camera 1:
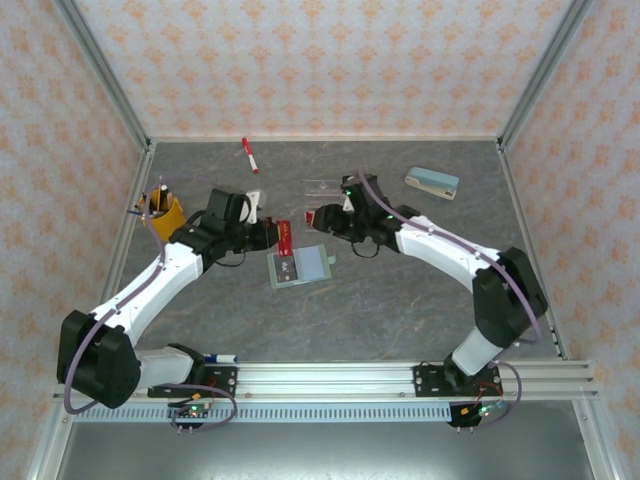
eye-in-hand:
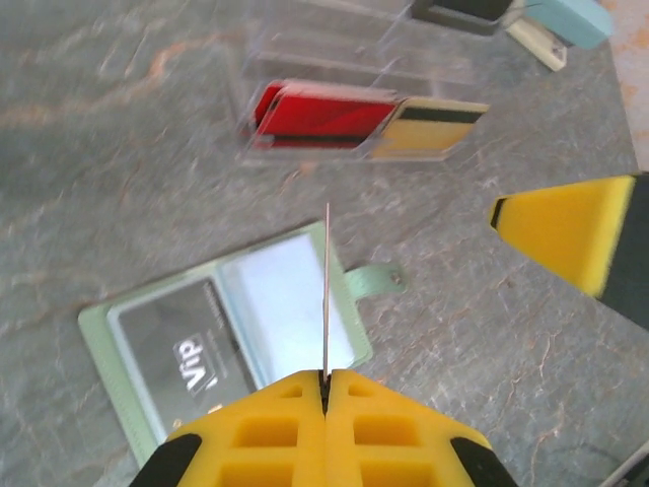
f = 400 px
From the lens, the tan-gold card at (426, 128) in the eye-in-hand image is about 31 cm away.
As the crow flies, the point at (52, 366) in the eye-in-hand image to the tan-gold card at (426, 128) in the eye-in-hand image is 28 cm.
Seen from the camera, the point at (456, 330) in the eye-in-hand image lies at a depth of 34 cm.
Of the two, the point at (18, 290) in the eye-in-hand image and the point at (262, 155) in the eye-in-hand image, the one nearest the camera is the point at (18, 290) in the eye-in-hand image.
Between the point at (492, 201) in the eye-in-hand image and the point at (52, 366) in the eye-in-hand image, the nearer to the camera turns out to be the point at (52, 366) in the eye-in-hand image.
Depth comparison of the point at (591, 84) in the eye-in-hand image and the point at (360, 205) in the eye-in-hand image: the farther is the point at (591, 84) in the eye-in-hand image.
